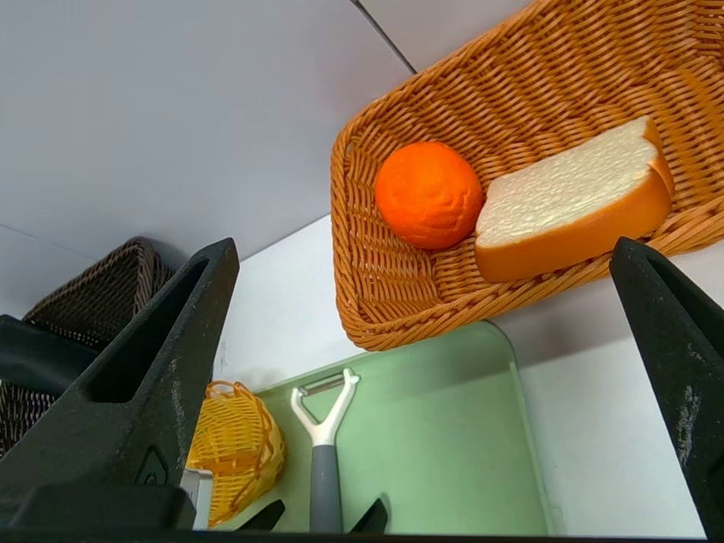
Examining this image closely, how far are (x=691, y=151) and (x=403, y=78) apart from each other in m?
0.200

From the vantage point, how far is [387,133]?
1.282 ft

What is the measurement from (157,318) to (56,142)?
388 millimetres

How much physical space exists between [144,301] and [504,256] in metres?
0.352

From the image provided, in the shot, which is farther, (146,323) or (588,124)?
(588,124)

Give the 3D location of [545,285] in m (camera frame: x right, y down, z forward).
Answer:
(0.092, 0.007, 0.243)

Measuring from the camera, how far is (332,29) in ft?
1.082

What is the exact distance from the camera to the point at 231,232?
527 millimetres

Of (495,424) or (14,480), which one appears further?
(495,424)

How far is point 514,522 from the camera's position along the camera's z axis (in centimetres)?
29.5

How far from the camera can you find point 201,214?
495 mm

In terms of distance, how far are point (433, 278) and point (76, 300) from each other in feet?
1.508

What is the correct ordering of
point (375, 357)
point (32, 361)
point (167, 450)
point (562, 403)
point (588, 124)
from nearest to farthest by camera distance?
1. point (167, 450)
2. point (562, 403)
3. point (588, 124)
4. point (375, 357)
5. point (32, 361)

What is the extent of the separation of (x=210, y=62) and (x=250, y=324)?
0.888ft

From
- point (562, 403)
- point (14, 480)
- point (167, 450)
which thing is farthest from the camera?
point (562, 403)

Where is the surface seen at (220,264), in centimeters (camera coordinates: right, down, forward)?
(-3.3, -0.2, 11.5)

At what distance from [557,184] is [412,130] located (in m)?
0.147

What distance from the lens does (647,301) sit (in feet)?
0.344

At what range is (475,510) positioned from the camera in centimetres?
31.1

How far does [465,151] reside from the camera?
39.4cm

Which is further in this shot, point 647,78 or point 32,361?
point 32,361

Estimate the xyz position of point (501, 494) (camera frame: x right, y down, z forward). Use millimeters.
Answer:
(88, 142, 306)

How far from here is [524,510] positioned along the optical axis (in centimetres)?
29.4
